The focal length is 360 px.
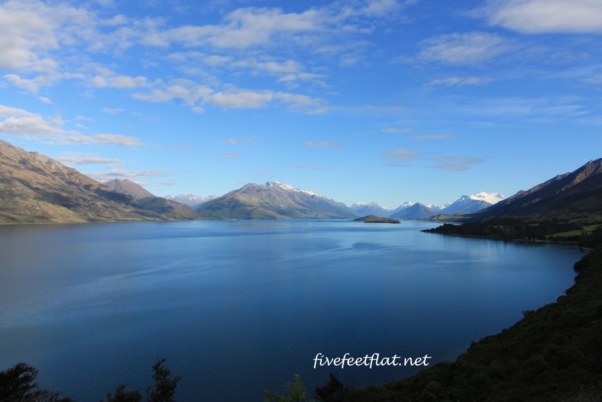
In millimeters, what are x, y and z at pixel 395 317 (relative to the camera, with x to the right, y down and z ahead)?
(12248, 15016, 46344)

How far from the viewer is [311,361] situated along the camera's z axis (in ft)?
110

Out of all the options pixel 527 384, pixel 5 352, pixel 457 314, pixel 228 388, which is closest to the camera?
pixel 527 384

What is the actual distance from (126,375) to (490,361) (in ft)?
98.5

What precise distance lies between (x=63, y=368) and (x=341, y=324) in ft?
94.7

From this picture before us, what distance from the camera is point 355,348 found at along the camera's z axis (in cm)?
3625

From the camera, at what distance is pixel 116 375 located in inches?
1229

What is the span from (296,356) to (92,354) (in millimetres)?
20302

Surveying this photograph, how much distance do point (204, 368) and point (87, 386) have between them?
9.25m

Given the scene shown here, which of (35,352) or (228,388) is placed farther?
(35,352)

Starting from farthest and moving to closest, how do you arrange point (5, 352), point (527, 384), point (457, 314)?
1. point (457, 314)
2. point (5, 352)
3. point (527, 384)

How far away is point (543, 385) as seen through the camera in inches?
827

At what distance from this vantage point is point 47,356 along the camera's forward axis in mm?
35062

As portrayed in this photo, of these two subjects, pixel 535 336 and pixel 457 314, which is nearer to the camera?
pixel 535 336

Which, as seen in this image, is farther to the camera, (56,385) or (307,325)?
(307,325)

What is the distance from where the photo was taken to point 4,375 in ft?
72.5

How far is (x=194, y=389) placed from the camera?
94.4 feet

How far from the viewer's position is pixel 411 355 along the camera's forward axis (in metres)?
34.6

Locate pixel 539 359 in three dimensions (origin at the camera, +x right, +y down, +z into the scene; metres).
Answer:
(16.02, 10.63, 24.14)

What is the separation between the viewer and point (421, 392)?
23.6 metres

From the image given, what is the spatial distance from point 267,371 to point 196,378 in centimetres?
604

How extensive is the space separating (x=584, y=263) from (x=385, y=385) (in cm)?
7518

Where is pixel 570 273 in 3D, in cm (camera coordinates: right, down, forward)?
(5726, 1549, 7631)
